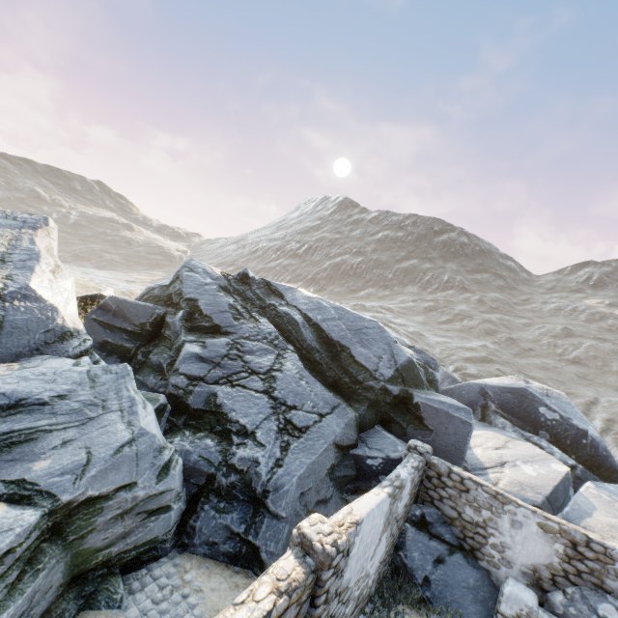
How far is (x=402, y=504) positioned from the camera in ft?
26.8

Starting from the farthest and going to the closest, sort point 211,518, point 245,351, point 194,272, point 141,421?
1. point 194,272
2. point 245,351
3. point 211,518
4. point 141,421

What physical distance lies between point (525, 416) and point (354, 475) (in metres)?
11.1

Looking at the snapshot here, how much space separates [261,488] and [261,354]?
461 centimetres

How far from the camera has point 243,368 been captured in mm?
10703

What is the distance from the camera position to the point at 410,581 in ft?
27.1

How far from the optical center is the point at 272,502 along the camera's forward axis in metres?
7.75

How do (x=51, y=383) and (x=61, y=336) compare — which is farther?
(x=61, y=336)

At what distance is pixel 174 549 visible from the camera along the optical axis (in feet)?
24.6

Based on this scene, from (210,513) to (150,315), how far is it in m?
8.41

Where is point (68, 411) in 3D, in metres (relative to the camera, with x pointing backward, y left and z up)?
(-6.83, 5.32, -2.27)

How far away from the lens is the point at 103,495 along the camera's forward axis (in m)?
5.73

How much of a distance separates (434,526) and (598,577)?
364 cm

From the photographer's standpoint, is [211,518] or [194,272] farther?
[194,272]

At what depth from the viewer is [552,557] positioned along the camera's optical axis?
7809 millimetres

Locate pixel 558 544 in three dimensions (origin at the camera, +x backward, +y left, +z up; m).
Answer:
(-7.79, -6.29, -5.93)

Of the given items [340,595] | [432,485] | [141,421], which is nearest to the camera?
[340,595]

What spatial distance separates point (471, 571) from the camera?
27.5ft

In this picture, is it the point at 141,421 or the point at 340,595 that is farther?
the point at 141,421

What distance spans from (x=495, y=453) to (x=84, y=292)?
1886 centimetres

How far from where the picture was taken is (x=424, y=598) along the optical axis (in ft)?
26.1

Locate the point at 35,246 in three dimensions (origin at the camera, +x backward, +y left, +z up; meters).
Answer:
(-11.29, 10.00, 2.28)

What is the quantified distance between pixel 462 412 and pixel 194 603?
398 inches
